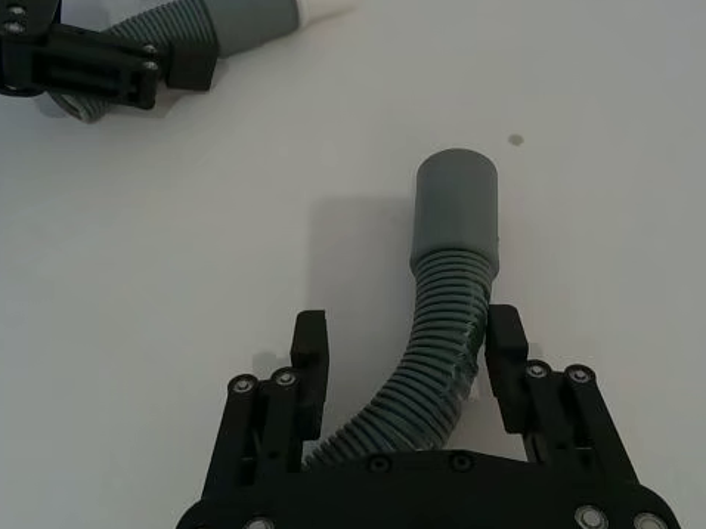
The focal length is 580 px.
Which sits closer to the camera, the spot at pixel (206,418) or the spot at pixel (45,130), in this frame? The spot at pixel (206,418)
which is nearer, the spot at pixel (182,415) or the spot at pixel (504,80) The spot at pixel (182,415)
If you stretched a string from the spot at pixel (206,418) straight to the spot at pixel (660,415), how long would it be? 13.3 cm
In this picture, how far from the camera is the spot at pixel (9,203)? 21.0 cm
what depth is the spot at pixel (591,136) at 21.1 cm
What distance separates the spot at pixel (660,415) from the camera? 16.3 cm
